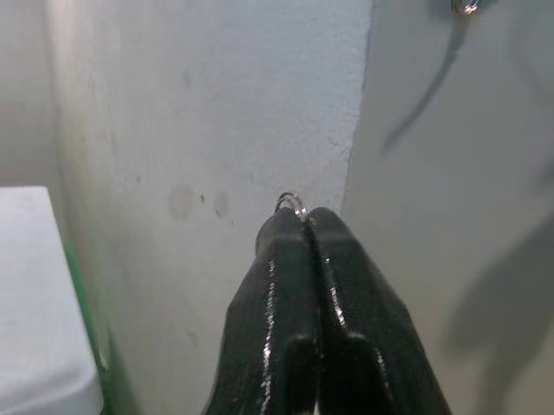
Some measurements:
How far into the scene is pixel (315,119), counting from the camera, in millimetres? Around 204 mm.
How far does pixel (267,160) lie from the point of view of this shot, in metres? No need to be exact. Around 0.25 m.
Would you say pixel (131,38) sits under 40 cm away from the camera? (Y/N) N.
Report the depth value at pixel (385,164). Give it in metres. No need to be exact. Around 0.16 m.
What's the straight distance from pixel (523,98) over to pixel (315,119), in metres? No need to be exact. Around 0.11 m.
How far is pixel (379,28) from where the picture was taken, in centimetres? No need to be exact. Around 16 cm.
